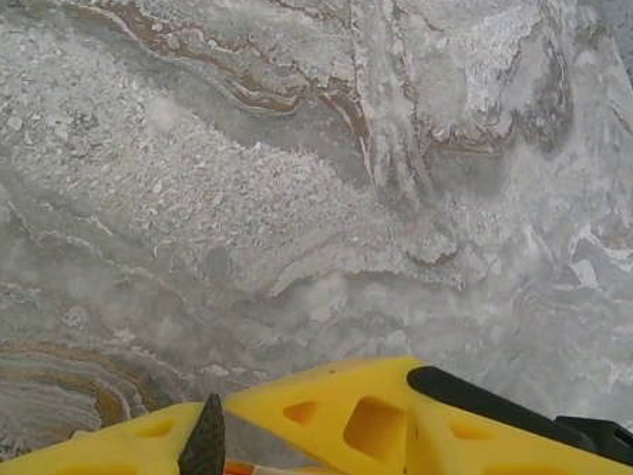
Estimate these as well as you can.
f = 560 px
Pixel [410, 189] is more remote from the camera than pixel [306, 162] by 0.042 meters.
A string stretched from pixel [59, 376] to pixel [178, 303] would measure 0.042 meters.
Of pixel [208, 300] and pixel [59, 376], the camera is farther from pixel [208, 300].
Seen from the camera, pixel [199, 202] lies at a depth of 0.191 meters.
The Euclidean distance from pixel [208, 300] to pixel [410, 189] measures 0.125 meters.
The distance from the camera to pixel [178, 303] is 0.179 meters.
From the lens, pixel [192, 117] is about 0.196 meters away.
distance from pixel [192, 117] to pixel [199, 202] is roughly 0.031 meters
